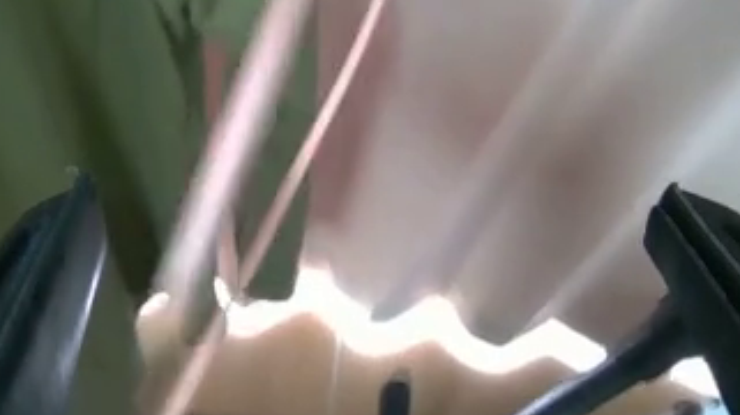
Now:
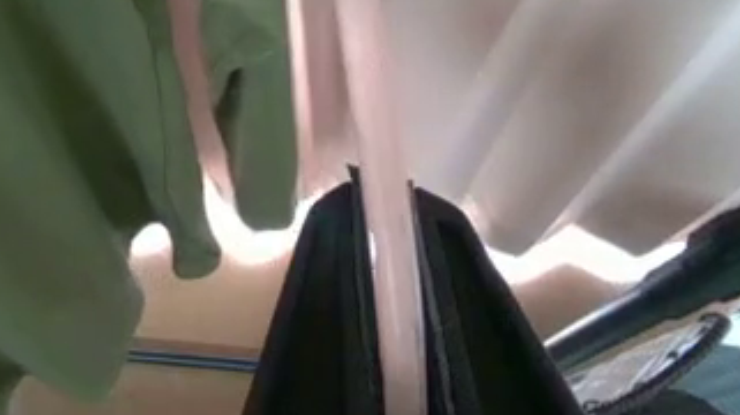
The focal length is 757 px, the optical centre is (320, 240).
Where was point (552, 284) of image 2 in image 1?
[532, 375]
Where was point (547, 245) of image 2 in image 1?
[529, 337]
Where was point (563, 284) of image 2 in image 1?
[542, 375]
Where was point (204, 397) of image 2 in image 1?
out of view
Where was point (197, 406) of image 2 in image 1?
out of view
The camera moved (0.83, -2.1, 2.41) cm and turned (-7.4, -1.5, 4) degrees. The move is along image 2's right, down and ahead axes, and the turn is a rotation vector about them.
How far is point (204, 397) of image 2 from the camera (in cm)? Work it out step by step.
In image 1: out of view, so can't triangulate
Estimated depth ≈ 95.0 cm
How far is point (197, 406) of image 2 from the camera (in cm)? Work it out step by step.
In image 1: out of view, so can't triangulate
Estimated depth ≈ 94.6 cm
